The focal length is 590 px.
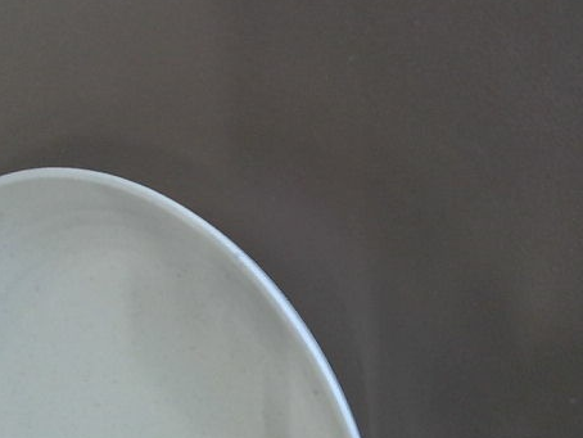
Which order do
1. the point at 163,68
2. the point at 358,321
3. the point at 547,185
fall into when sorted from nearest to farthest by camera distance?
the point at 547,185 < the point at 358,321 < the point at 163,68

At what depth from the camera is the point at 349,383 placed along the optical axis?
6.74 inches

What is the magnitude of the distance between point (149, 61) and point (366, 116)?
2.98 inches

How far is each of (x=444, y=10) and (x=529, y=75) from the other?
0.091 feet

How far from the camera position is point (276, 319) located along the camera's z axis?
170mm

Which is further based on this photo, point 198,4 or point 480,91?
point 198,4

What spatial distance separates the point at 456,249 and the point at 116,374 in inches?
4.72

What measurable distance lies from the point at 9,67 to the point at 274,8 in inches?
4.22

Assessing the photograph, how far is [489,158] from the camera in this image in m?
0.153

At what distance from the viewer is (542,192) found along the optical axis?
148mm

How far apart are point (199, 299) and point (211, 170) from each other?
40mm

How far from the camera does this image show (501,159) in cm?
15.2

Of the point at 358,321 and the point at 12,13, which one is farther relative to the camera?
the point at 12,13

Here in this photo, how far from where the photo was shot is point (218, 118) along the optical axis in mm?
183

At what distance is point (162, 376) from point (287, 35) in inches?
4.49

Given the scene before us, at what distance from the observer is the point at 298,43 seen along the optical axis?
17.2cm

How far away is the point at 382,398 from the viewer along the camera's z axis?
168 mm

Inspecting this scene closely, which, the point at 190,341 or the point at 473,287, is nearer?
the point at 473,287

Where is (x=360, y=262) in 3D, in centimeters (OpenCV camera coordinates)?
(1.9, 1.2, 16.8)

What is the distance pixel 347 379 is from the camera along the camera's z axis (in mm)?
171

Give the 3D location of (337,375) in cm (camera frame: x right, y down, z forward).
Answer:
(1.3, 4.5, 17.2)

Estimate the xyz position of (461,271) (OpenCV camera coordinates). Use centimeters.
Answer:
(4.5, 1.4, 15.7)

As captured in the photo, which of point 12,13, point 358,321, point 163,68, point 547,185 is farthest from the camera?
point 12,13
